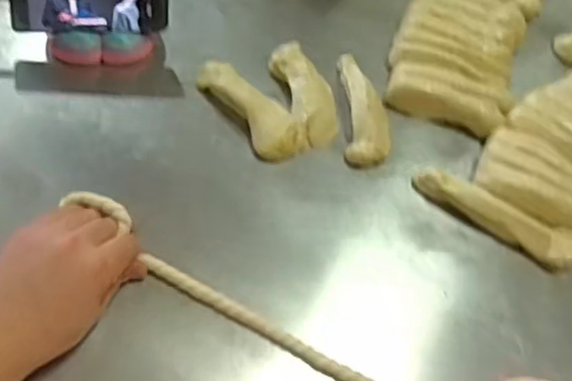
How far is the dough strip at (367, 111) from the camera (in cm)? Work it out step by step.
Edges: (352, 55), (360, 168)
Real size ≈ 11.6 cm
Size in the image = √((360 - 352)² + (168 - 55)²) = 113 px
Focal length ≈ 650 px
Distance from the camera = focal length × real size / size in the image = 650 × 11.6 / 113 = 66.7 cm
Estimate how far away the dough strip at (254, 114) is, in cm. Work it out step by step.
Edges: (210, 60), (292, 157)
Real size ≈ 12.9 cm
Size in the image = √((292 - 210)² + (157 - 60)²) = 127 px
Distance from the camera = focal length × real size / size in the image = 650 × 12.9 / 127 = 66.0 cm
